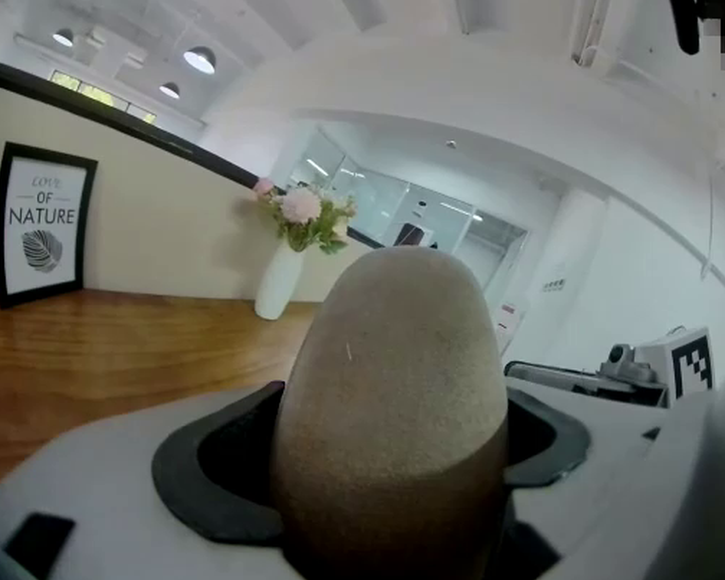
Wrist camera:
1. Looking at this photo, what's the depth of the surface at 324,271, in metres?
0.751 metres
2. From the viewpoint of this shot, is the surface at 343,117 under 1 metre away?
Nope
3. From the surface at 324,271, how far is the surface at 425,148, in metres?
3.510 metres
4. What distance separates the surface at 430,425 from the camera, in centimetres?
7.2 centimetres
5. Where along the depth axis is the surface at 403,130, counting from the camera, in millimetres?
1827 millimetres
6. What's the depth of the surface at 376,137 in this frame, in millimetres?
3396 millimetres
